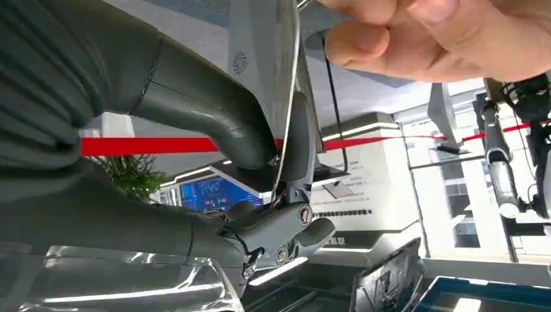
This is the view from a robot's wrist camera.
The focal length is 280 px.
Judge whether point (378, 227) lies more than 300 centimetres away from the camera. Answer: yep
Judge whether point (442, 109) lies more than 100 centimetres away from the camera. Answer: yep
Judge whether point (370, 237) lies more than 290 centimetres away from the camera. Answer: yep
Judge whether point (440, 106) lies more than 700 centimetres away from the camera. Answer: nope
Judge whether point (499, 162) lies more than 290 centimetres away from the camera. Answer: nope
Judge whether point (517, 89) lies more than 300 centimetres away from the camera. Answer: nope
